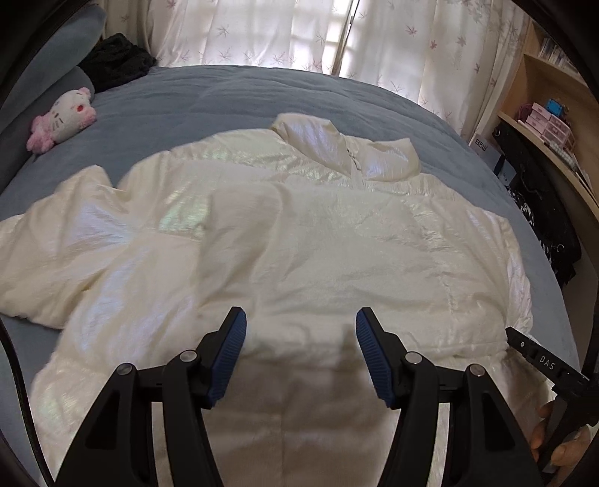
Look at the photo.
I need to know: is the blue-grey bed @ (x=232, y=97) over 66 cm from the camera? no
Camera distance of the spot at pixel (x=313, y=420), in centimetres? 10.5 cm
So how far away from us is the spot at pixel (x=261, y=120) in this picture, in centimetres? 38.3 cm
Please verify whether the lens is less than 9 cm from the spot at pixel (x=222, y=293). no
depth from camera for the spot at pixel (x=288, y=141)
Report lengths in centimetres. 25.3 cm
